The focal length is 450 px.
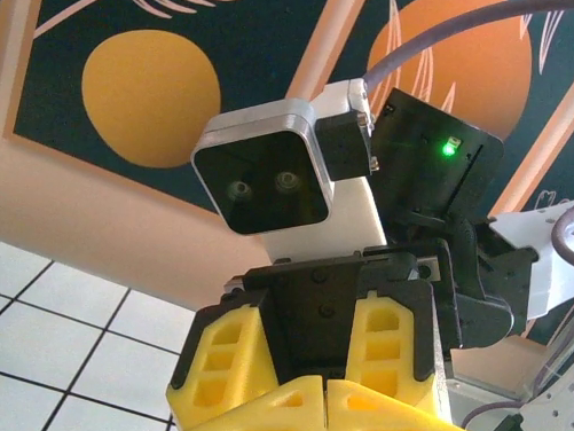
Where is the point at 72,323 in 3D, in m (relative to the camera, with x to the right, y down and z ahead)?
(-0.238, 0.121, 0.513)

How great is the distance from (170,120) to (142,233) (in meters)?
0.170

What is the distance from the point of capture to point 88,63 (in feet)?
1.956

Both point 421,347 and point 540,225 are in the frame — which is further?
point 540,225

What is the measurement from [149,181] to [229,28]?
234 mm

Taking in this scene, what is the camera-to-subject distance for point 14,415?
15.38 inches

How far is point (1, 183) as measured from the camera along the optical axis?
64.8 centimetres

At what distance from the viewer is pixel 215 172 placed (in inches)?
6.51

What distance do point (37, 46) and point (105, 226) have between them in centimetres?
24.4

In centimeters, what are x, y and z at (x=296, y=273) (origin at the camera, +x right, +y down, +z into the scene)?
(0.4, 2.3, 17.9)

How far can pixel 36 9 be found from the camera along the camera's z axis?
1.879 feet

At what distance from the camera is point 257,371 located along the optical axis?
0.496ft

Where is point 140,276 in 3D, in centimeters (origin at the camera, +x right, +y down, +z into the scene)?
(-22.1, 9.3, 69.6)

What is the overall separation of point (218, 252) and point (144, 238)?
10.8cm

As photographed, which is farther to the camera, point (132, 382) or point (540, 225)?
point (132, 382)

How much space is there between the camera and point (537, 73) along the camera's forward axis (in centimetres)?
60.0

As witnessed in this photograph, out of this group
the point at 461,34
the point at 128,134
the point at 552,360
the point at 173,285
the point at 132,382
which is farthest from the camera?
the point at 552,360

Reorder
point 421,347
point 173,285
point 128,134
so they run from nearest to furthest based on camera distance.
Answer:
point 421,347
point 128,134
point 173,285

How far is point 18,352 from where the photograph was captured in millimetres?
449

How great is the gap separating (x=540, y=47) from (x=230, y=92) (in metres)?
0.414

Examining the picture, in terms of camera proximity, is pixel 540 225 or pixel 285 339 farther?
pixel 540 225

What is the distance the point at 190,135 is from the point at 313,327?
491 mm

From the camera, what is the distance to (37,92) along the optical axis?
60.8cm
